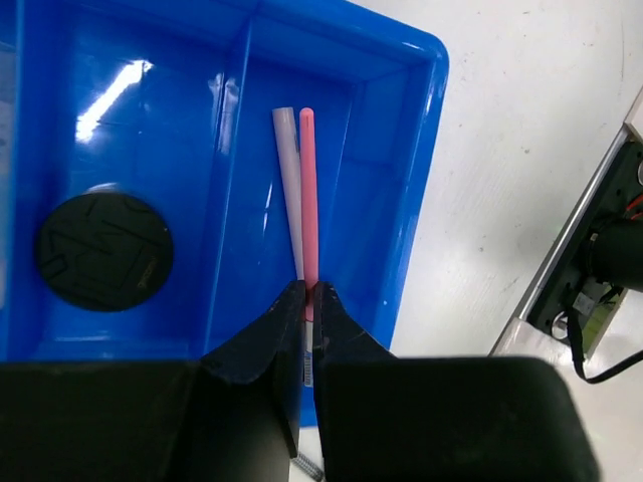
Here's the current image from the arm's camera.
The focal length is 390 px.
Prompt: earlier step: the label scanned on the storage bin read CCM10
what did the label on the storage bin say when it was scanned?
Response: the bin's label read CCM10.

Prompt: Depth-wise, the black round compact located at column 103, row 251 or the pale pencil located at column 285, row 171: which comes first? Tell me briefly.
Response: Closer: the black round compact

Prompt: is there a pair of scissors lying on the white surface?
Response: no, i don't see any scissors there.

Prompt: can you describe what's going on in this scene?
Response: a dark gripper is reaching into a divided blue tray on a white surface, with its fingertips around a thin pink stick. a paler stick lies next to it, and a round black item sits in the neighbouring compartment. some black hardware with a cable shows at the right edge.

Prompt: Depth estimate for the surface at column 450, row 226, please. Roughly is fine. Tell me briefly.
Response: 12 in, roughly.

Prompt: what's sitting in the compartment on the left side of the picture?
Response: a round black compact-like case

